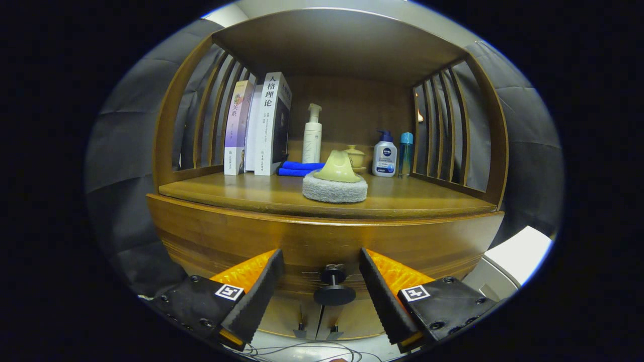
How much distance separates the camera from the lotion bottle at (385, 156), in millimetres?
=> The lotion bottle at (385, 156) lies at roughly 393 mm from the camera.
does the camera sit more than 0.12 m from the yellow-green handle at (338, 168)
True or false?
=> True
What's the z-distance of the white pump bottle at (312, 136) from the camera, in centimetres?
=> The z-distance from the camera to the white pump bottle at (312, 136) is 36.9 cm.
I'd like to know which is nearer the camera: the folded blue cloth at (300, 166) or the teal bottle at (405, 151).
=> Between the folded blue cloth at (300, 166) and the teal bottle at (405, 151), the one more in the foreground is the folded blue cloth.
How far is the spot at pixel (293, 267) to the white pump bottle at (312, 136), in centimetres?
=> The vector from the spot at pixel (293, 267) to the white pump bottle at (312, 136) has a length of 32.4 cm.
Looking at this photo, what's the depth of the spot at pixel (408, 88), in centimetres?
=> The distance from the camera to the spot at pixel (408, 88) is 41.3 cm.
